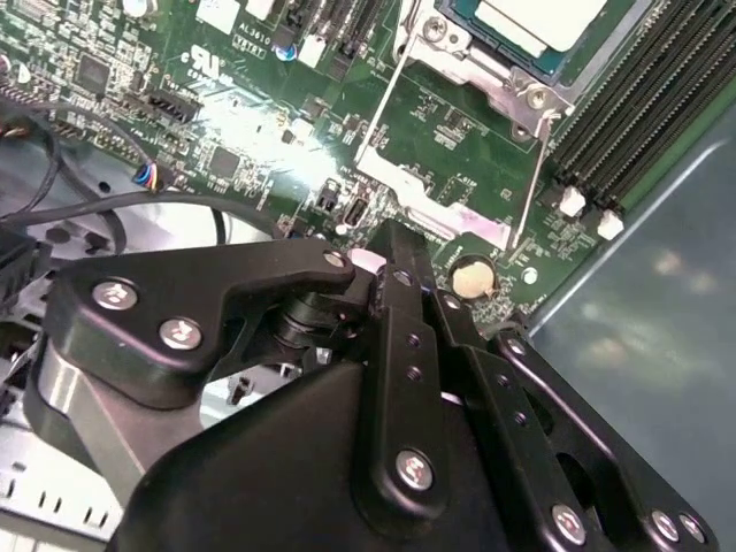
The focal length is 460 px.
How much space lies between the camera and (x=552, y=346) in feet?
0.69

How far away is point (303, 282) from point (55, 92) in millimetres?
158

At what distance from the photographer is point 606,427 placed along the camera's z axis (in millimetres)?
102

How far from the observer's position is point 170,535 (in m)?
0.05

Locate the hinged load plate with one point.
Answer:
(466, 222)

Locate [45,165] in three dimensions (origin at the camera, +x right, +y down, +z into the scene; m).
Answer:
(-0.149, -0.051, 0.210)

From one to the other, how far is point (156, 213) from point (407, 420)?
0.20 meters

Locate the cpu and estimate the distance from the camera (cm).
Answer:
[539, 21], 15.7 cm

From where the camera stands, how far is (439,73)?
0.17 meters

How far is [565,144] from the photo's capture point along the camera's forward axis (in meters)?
0.18

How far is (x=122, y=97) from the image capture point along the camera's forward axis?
0.599 ft

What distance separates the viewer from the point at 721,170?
16.9cm

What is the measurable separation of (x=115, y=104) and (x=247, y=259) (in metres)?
0.14

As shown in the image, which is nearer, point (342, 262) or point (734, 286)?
point (342, 262)

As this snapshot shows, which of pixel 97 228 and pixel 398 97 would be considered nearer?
pixel 398 97

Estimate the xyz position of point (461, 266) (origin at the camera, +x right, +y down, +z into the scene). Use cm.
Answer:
(4.4, -0.3, 21.1)

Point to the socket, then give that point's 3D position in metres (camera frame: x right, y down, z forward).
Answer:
(443, 35), at (0.027, -0.085, 0.161)

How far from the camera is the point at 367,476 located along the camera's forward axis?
0.199 feet

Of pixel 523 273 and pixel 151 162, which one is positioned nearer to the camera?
pixel 151 162

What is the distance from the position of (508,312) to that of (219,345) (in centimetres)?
18.5
